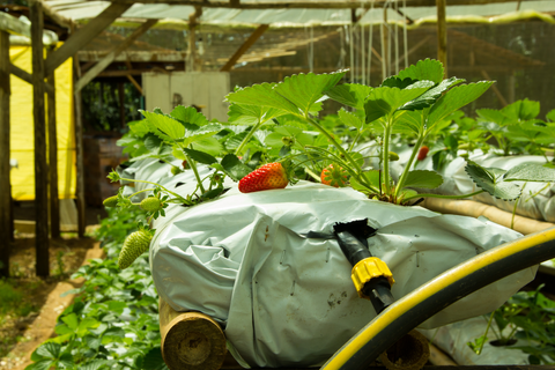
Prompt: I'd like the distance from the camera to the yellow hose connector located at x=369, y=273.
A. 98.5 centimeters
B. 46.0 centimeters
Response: B

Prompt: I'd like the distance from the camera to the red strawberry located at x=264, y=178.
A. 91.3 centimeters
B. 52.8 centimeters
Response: B

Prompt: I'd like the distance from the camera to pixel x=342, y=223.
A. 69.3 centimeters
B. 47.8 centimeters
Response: B

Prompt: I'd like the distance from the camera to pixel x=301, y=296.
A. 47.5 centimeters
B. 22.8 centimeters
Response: A

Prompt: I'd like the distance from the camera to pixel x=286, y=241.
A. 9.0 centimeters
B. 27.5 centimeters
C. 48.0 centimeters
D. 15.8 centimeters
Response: C

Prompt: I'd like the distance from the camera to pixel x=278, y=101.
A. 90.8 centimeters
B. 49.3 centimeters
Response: B

